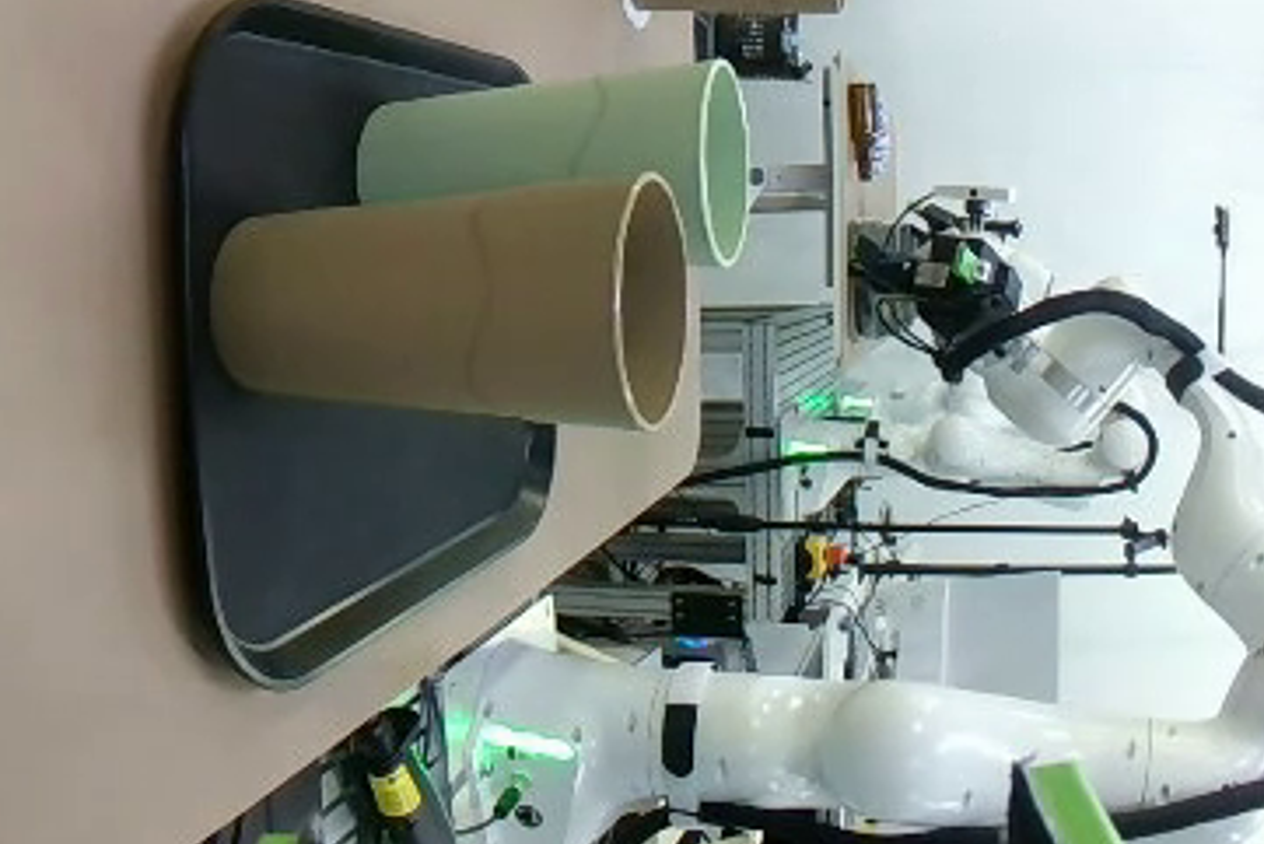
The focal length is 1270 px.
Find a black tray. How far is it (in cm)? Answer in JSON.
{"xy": [330, 509], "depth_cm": 51.1}
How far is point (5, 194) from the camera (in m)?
0.33
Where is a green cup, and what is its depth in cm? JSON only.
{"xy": [674, 124], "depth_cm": 47.6}
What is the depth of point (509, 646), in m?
1.01
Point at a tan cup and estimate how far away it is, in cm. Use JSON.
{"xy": [540, 299], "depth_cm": 38.1}
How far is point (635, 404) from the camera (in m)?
0.40
